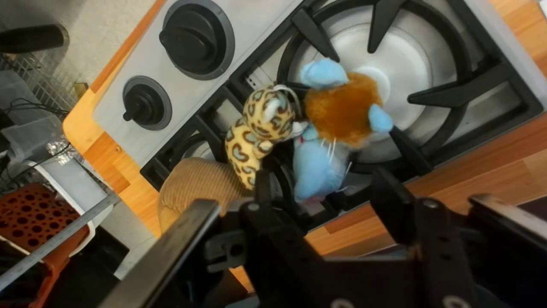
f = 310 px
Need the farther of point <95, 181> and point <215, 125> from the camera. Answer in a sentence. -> That's point <95, 181>.
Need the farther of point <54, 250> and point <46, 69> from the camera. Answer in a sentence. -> That's point <46, 69>.
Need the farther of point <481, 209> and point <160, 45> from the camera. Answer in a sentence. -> That's point <160, 45>.
